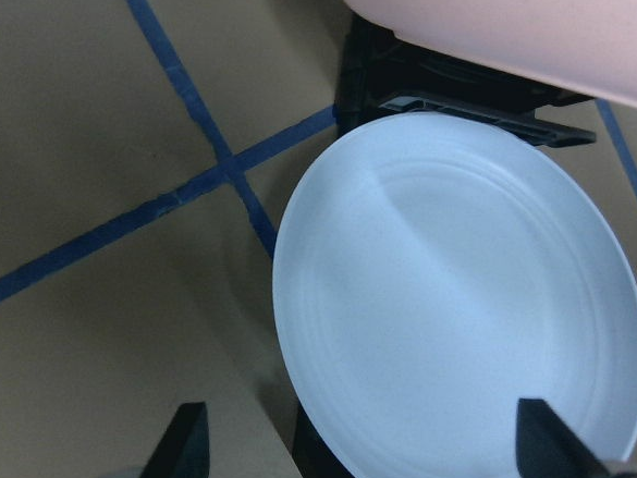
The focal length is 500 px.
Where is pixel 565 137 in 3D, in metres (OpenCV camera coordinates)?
(0.136, -0.056, 0.276)

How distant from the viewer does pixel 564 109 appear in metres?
0.32

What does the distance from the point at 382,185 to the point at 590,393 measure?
0.16 metres

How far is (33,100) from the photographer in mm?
232

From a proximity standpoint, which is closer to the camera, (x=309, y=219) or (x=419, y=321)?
(x=309, y=219)

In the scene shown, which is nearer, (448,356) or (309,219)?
(309,219)

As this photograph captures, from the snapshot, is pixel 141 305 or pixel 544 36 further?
pixel 141 305

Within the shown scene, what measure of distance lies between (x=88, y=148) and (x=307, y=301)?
0.13 metres

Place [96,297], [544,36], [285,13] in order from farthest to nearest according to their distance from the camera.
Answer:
[285,13], [96,297], [544,36]

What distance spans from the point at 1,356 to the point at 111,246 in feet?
0.22

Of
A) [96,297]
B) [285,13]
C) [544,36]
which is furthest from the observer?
[285,13]

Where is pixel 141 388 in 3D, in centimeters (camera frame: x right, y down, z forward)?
(-8.7, 7.3, 24.8)

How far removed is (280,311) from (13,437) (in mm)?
134

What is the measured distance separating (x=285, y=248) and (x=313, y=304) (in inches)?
1.35

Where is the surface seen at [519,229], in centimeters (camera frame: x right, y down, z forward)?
(11.7, -0.6, 29.2)

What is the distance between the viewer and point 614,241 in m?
0.28

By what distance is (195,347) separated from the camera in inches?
10.04

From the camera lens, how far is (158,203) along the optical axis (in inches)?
9.77

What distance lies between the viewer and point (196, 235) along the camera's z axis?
0.833ft

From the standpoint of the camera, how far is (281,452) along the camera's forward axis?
0.27m

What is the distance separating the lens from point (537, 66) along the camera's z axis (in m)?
0.20

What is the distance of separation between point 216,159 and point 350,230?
0.257 ft

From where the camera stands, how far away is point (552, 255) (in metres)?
0.29
